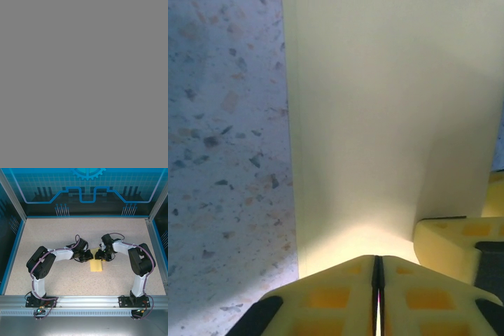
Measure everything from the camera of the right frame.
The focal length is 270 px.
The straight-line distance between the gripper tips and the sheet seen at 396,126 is 0.051 metres.
